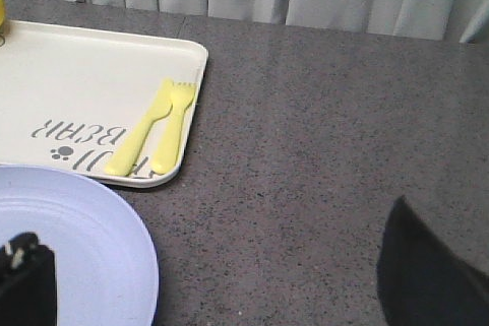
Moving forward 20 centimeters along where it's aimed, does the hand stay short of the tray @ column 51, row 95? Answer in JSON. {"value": true}
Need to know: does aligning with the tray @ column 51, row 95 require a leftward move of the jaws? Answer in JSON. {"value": true}
